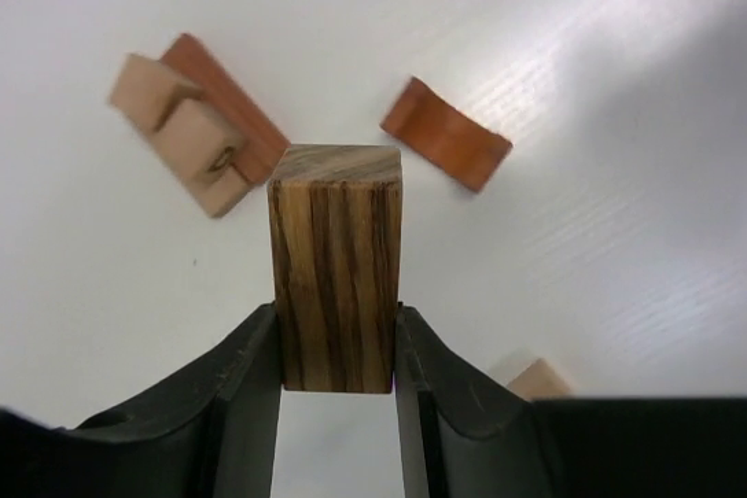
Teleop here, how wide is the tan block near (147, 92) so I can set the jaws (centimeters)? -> 3.3 cm.
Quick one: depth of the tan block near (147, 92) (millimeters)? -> 273 mm.
